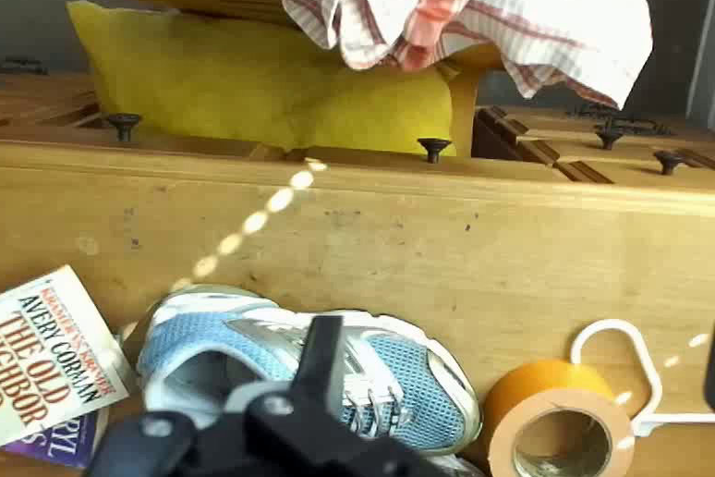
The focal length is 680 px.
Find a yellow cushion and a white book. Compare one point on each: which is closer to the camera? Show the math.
Yellow cushion: at (224, 79), depth ≈ 71.7 cm
White book: at (9, 367), depth ≈ 50.0 cm
Comparison: 50.0 < 71.7
Closer to the camera: white book
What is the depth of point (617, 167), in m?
0.65
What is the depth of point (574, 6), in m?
0.43
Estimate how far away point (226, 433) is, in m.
0.12
